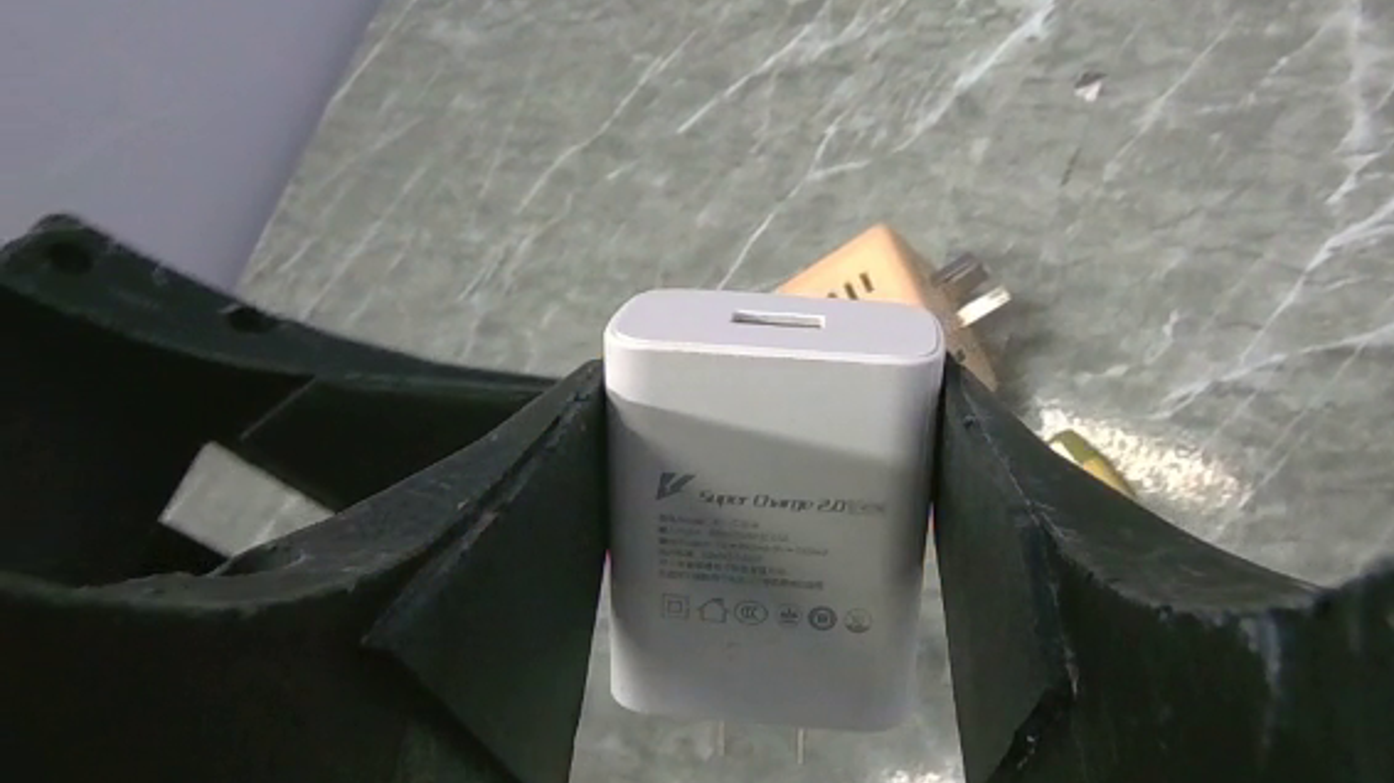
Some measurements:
the white USB charger seen at (769, 419) how wide -> 1.7 inches.
Along its longest axis, how long is the white USB charger seen at (769, 419)? -> 2.5 inches.
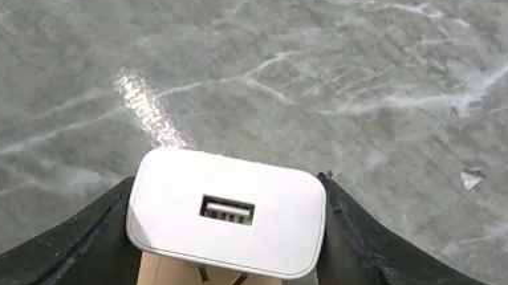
the white plug seen at (211, 210) how wide -> 1.0 inches.
Along its longest axis, how long is the white plug seen at (211, 210)? -> 1.8 inches.
